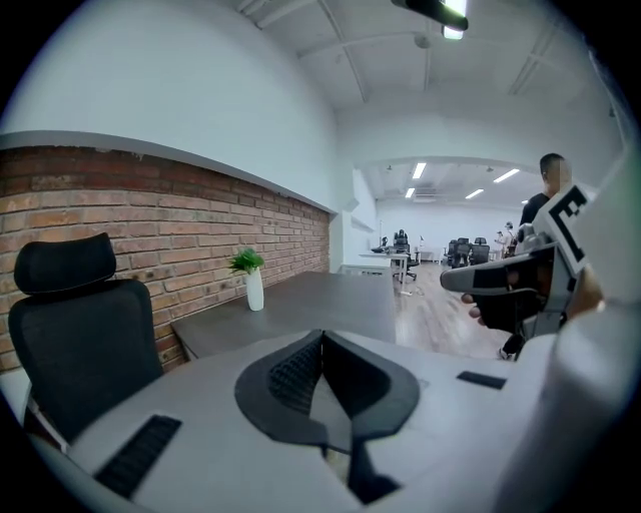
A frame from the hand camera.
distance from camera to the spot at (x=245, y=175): 701 mm
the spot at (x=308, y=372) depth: 87 mm
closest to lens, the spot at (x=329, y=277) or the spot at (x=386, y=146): the spot at (x=329, y=277)
